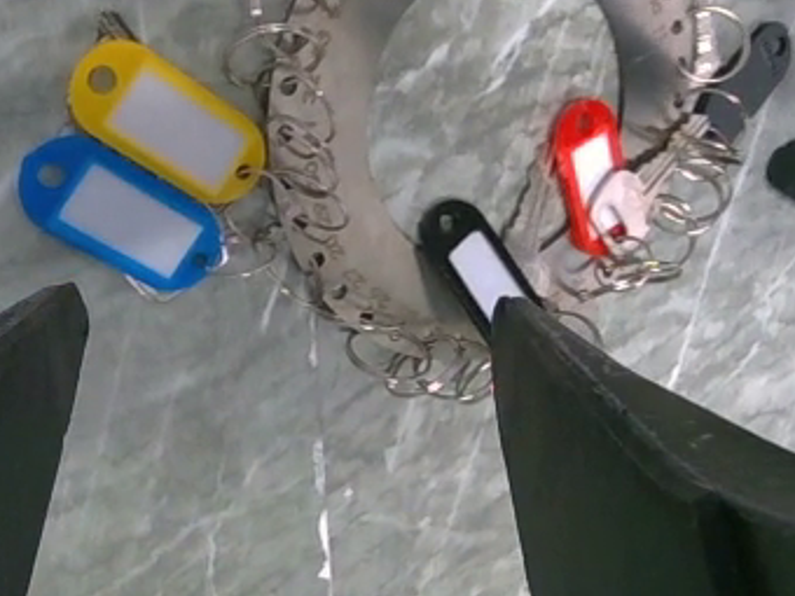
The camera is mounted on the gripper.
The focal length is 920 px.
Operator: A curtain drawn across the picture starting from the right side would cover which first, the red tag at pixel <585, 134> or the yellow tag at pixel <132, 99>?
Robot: the red tag
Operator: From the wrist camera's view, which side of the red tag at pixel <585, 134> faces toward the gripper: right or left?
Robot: left
